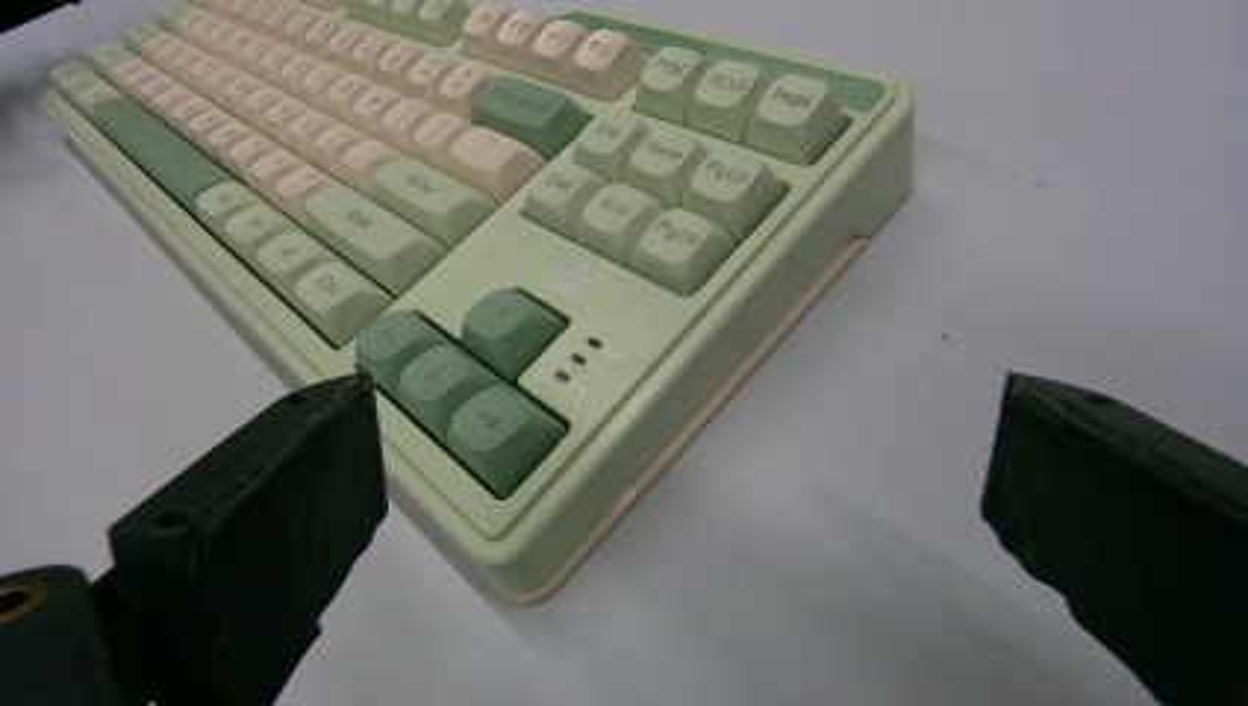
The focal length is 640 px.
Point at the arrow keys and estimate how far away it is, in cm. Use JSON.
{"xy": [460, 386], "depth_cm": 13.1}
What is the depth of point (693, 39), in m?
0.19
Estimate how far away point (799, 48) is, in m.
0.24
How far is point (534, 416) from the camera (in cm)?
12.5
